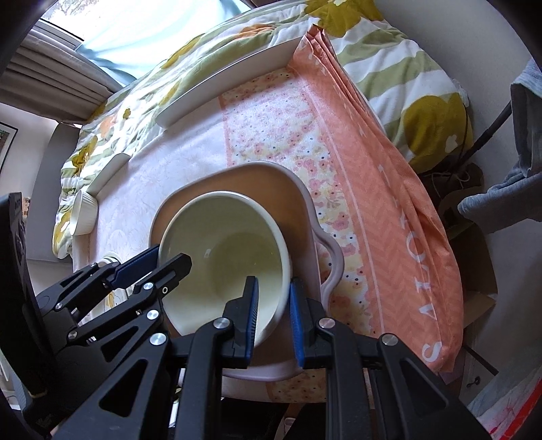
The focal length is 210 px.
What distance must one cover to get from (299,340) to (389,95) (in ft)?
1.509

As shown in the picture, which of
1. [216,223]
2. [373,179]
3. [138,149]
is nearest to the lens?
[216,223]

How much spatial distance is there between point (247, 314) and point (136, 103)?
3.681 ft

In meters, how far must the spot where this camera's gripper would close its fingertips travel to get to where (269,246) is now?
0.027

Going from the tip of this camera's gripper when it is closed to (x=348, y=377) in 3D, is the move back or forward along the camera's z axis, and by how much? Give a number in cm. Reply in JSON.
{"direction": "back", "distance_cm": 8.2}

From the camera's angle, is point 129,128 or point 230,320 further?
point 129,128

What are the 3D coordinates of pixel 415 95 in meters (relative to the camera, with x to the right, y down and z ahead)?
(0.296, -0.278, 0.278)

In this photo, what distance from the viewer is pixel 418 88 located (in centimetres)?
27.1

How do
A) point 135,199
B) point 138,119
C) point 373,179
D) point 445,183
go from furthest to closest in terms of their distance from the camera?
point 138,119
point 445,183
point 135,199
point 373,179

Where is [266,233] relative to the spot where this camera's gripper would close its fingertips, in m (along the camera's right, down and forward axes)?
(-0.004, -0.035, 0.004)

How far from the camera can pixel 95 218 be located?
35.2 cm

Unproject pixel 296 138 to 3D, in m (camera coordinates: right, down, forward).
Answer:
(0.025, -0.091, 0.190)

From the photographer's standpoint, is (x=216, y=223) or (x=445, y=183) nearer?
(x=216, y=223)

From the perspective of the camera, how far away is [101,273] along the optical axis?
0.114m

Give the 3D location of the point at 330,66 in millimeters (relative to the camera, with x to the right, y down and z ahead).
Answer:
(56, -155, 144)

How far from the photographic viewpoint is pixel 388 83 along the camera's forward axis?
1.002 feet

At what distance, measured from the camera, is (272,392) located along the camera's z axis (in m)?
0.156

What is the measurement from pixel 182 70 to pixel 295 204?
93.5 centimetres

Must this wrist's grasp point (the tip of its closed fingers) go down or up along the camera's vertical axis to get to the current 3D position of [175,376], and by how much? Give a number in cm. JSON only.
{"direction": "down", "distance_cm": 1.8}

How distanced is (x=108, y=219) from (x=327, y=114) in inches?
16.51

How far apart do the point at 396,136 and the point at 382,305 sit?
0.346m

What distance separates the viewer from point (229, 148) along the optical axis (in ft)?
0.722

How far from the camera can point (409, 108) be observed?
0.955 feet

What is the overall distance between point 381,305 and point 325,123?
0.172 metres

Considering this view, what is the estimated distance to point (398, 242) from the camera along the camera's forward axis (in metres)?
0.140

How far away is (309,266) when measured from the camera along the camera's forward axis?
10.8 cm

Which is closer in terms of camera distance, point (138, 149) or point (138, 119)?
point (138, 149)
